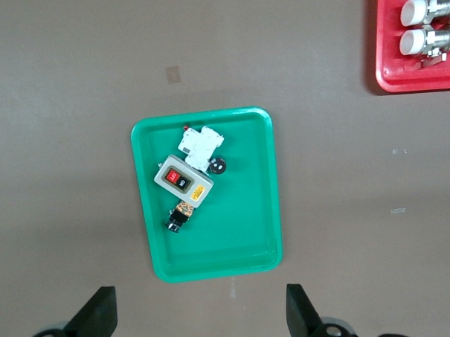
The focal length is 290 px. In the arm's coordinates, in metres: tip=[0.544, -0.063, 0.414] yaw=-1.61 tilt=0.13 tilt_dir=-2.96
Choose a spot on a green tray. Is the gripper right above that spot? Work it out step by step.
Green tray: pixel (230, 237)
Going straight down, the gripper lands at: (209, 168)
Gap right in the picture ≈ 0.041 m
Gap up in the picture ≈ -0.149 m
Picture right, in the arm's axes = (cos(yaw), sin(yaw)) = (cos(-1.61), sin(-1.61)) = (-0.039, -0.999)
Picture up, in the arm's axes = (-sin(yaw), cos(yaw)) = (0.999, -0.039)
Move = gap right * picture right + gap up * picture up = 0.041 * (-0.039, -0.999) + (-0.149) * (0.999, -0.039) = (-0.150, -0.035) m
Goal = tip + move = (0.544, -0.063) + (-0.150, -0.035) = (0.394, -0.098) m
Distance to move = sqrt((-0.150)^2 + (-0.035)^2) = 0.154 m
Lined up (within 0.02 m)? 0.154 >= 0.02, so no
